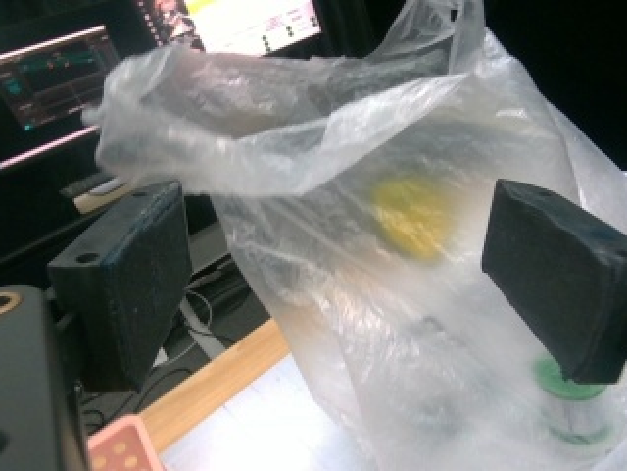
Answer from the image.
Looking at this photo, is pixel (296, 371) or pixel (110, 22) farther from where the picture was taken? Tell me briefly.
Pixel (110, 22) is deeper.
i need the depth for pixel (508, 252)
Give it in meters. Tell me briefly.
About 0.101m.
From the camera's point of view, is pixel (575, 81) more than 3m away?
Nope.
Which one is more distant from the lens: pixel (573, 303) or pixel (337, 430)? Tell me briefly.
It's pixel (337, 430).
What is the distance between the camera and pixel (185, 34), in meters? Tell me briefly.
It's 1.487m away.
